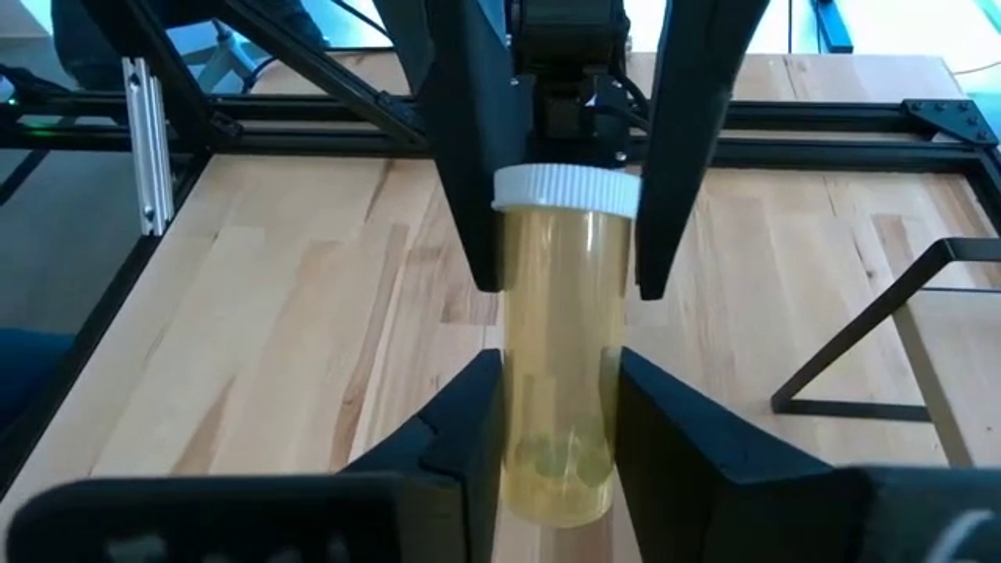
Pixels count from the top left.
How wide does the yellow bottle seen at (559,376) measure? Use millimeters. 21 mm.
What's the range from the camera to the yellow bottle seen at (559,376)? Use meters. 0.09 m.
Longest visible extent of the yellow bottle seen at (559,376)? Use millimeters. 64 mm.
